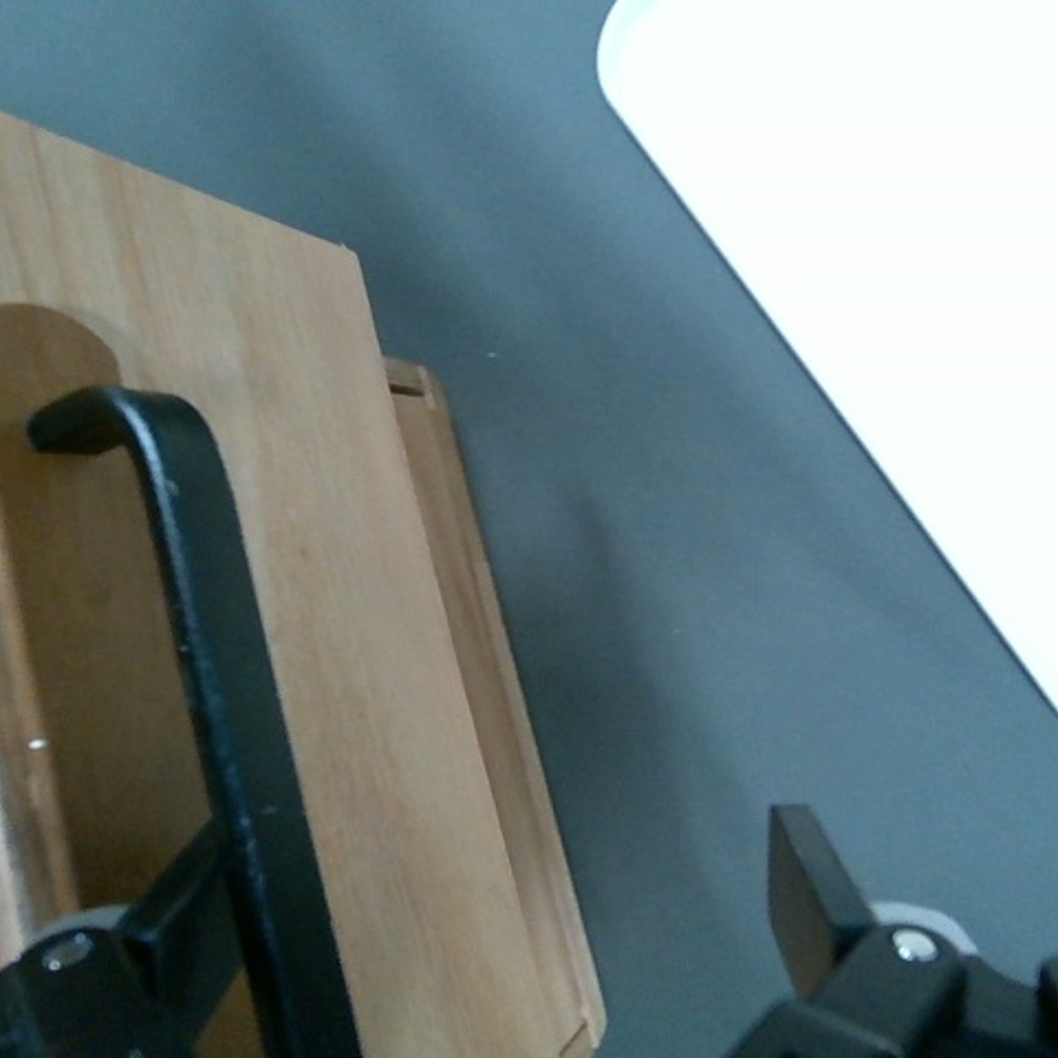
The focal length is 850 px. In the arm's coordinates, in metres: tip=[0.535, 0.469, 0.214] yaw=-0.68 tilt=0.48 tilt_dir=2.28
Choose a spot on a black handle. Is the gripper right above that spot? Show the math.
Black handle: at (212, 640)
Spot straight below the gripper: (793, 628)
Error right in the image ≈ -0.021 m
Error up in the image ≈ 0.040 m
Image right, in the arm's axes = (cos(yaw), sin(yaw)) = (cos(-0.68), sin(-0.68)) = (0.778, -0.629)
Image up, in the arm's axes = (-sin(yaw), cos(yaw)) = (0.629, 0.778)
Move = error right × image right + error up × image up = -0.021 × (0.778, -0.629) + 0.040 × (0.629, 0.778) = (0.009, 0.044) m
New position = tip + move = (0.535, 0.469) + (0.009, 0.044) = (0.544, 0.513) m
Distance to move = √(0.009² + 0.044²) = 0.045 m
Lined up (within 0.02 m)? 0.045 ≥ 0.02, so no
